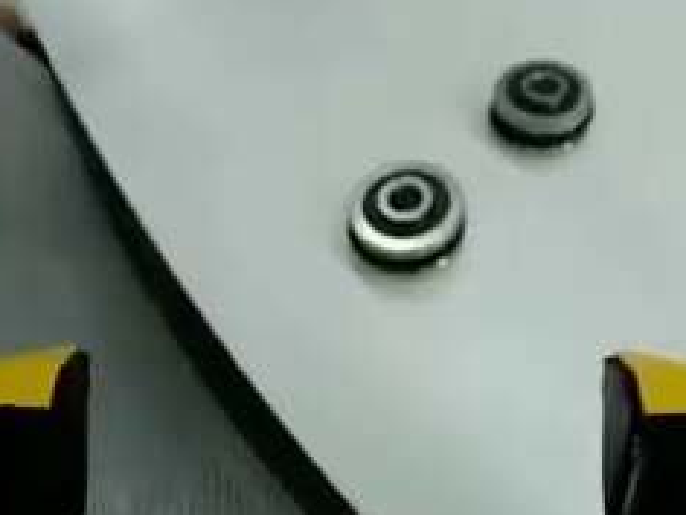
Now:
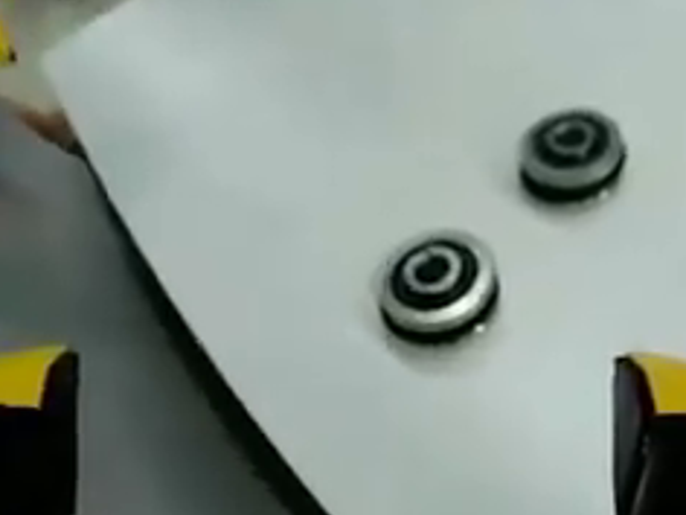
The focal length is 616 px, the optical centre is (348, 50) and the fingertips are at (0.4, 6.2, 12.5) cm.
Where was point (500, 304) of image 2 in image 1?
[466, 239]
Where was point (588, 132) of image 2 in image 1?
[561, 84]
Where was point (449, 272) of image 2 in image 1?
[420, 202]
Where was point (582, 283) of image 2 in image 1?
[549, 232]
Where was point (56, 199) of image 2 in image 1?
[5, 92]
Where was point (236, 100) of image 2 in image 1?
[205, 15]
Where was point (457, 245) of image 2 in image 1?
[429, 178]
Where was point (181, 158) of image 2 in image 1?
[139, 63]
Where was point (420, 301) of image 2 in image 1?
[390, 228]
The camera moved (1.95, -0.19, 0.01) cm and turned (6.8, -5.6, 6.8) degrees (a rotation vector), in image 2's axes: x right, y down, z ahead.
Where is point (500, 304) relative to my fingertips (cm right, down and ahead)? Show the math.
Match in image 1: (466, 239)
Lens distortion: too large to triangulate
Estimated depth ≈ 20.2 cm
Right of the camera ≈ 5.4 cm
Down from the camera ≈ 9.0 cm
Offset = (right, down, depth) - fingertips = (5.4, 9.0, 20.2) - (0.4, 6.2, 12.5) = (5.0, 2.8, 7.7) cm
Is that point where the fingertips would close? no
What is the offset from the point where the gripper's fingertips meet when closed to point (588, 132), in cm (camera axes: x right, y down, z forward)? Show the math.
Match in image 1: (561, 84)
Lens distortion: large, but it mostly cancels out here
Without the rotation = (561, 84) rotated by (-6.8, 5.6, -6.8) degrees = (641, 130)
Parallax in x = 641 - 588 = 53 px
Pixels from centre = 641 - 348 = 293 px
Depth = (focal length · move right - pixels from centre · move ahead) / parallax = (616 · 1.95 - 293 · 0.01) / 53 = (1201.2 - 2.93) / 53 = 1198.27 / 53 = 22.6 cm
Right of the camera ≈ 9.4 cm
Down from the camera ≈ 3.2 cm
Offset = (right, down, depth) - fingertips = (9.4, 3.2, 22.6) - (0.4, 6.2, 12.5) = (9.0, -3.0, 10.1) cm
Is that point where the fingertips would close? no
